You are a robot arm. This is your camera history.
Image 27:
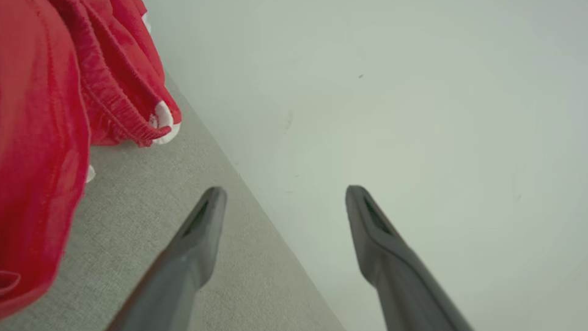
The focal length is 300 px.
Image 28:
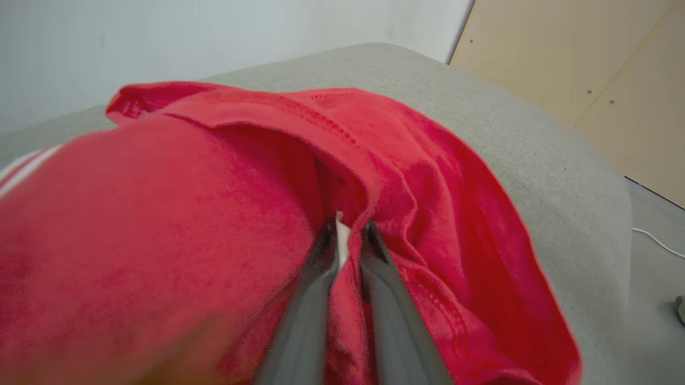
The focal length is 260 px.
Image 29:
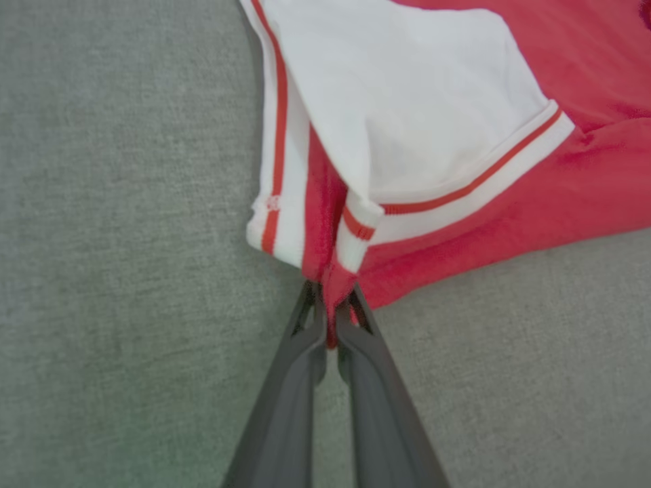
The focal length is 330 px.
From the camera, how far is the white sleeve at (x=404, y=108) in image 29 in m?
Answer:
approx. 0.131 meters
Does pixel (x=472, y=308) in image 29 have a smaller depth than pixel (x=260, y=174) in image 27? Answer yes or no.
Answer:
yes
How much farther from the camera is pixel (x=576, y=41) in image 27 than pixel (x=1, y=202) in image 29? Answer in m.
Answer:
0.477 meters
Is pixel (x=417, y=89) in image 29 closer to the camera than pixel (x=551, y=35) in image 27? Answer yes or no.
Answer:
yes
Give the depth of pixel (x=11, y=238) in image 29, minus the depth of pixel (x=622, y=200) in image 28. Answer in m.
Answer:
-0.177 meters
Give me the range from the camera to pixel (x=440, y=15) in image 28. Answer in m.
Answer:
approx. 0.851 meters
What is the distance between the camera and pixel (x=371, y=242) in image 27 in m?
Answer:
approx. 0.081 meters
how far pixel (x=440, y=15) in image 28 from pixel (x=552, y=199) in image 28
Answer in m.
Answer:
approx. 0.877 meters
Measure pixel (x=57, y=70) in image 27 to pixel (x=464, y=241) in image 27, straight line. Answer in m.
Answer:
approx. 0.913 meters
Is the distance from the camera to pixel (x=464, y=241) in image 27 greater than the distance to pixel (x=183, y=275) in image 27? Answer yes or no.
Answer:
yes
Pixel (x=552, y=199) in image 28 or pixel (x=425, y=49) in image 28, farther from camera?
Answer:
pixel (x=425, y=49) in image 28
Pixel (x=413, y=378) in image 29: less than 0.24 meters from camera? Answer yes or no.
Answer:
yes
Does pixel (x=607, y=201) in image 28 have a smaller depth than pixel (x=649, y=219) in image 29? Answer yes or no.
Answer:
no
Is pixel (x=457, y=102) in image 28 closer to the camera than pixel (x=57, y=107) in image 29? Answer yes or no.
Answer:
no
